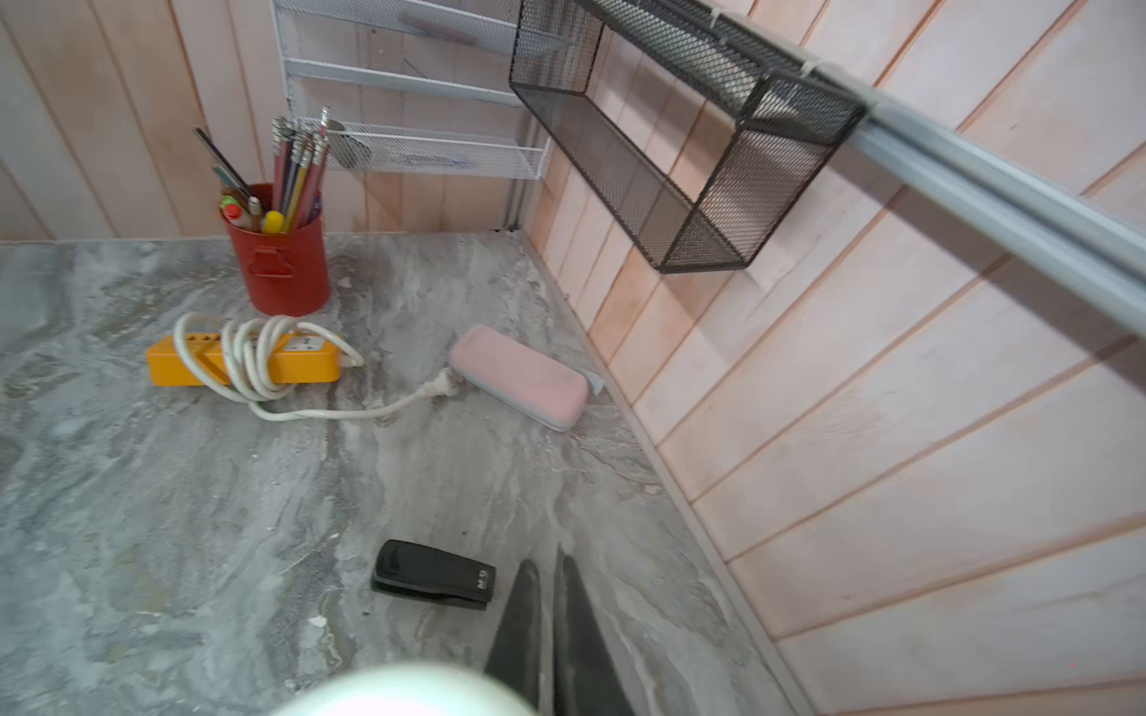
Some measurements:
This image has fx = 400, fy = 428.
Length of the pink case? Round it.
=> around 17cm
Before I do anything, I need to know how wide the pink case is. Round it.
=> around 7cm
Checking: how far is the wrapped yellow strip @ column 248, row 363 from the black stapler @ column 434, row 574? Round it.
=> around 25cm
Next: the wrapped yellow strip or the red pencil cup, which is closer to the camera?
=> the wrapped yellow strip
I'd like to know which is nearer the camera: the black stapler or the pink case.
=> the black stapler
